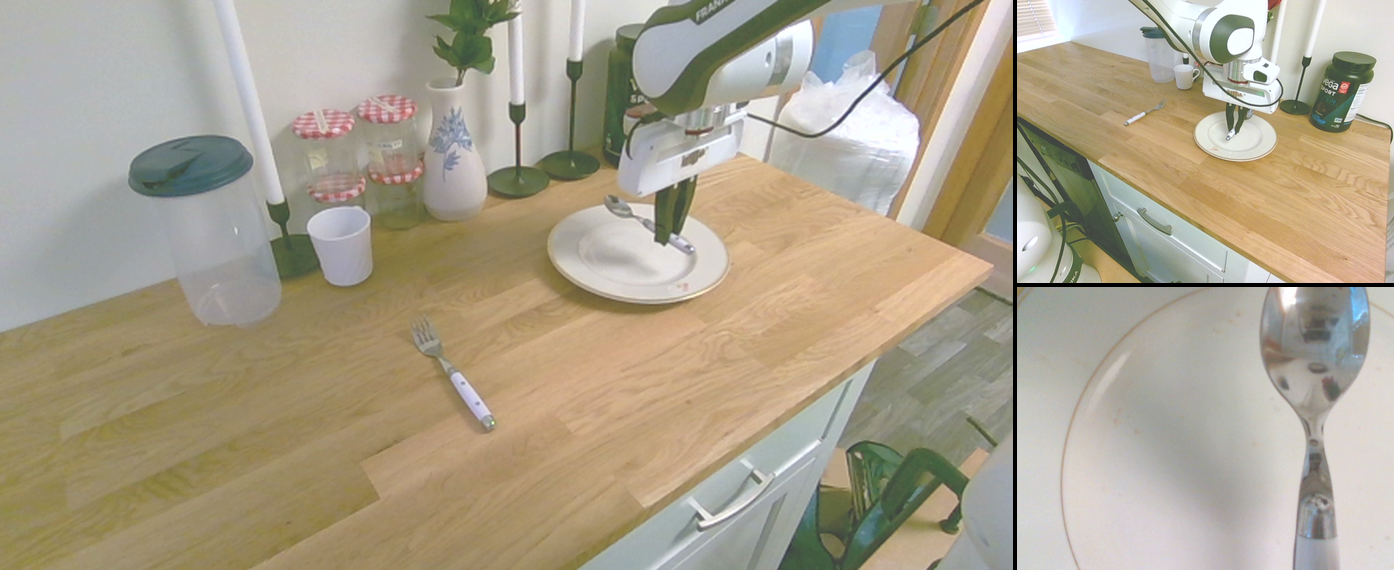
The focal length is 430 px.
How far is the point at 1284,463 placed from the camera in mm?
192

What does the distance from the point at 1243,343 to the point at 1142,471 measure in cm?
7.2

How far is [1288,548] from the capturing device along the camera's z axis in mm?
193

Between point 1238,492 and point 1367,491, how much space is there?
2.23 inches

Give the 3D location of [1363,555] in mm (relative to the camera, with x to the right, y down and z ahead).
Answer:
(69, 55, 191)

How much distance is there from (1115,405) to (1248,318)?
0.071 m

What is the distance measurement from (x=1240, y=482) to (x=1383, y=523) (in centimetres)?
6.5

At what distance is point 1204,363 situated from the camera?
19.3 cm

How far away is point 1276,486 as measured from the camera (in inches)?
7.57

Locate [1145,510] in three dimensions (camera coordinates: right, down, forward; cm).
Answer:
(-2.6, 3.6, 19.4)

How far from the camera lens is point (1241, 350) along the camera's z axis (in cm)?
19.2

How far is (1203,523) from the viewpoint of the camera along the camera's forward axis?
0.193 meters

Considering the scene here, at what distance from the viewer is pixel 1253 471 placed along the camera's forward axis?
0.631 ft

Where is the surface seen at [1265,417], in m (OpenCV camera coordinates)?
(0.026, -0.005, 0.192)

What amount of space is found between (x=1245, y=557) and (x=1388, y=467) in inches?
2.91

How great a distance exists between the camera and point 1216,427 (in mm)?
193

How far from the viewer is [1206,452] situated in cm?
19.3

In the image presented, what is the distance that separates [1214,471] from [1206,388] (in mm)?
37
